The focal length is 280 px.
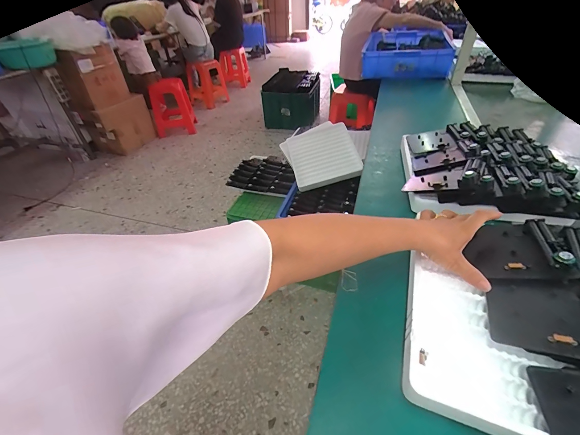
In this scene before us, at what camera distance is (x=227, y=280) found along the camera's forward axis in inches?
9.56

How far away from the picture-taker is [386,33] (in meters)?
1.626

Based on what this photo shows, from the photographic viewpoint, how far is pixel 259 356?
1.089 metres

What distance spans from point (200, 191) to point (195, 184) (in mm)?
98

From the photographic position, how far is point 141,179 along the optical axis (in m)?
2.316

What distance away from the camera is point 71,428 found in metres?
0.150

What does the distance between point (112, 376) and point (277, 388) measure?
98.5cm

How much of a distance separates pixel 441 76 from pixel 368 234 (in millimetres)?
1273

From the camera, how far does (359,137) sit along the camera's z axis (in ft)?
4.648

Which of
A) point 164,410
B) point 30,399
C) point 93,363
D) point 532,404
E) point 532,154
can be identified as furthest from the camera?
point 164,410

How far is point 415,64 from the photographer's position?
1.238 meters

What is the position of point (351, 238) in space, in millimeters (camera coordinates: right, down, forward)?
(73, 25, 330)

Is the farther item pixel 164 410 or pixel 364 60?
pixel 364 60

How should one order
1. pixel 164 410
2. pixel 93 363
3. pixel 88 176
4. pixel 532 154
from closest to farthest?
pixel 93 363, pixel 532 154, pixel 164 410, pixel 88 176

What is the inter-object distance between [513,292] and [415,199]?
0.240 m

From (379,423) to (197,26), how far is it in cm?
271.6

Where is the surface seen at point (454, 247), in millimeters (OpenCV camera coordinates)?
(232, 42, 389)

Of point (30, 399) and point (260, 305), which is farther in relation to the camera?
point (260, 305)

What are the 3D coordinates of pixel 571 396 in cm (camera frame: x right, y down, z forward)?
(28.6, 18.2, 28.1)

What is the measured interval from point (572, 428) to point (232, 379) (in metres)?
0.994

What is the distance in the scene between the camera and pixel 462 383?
0.312 metres

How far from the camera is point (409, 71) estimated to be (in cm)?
125.0

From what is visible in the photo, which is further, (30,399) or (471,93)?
(471,93)
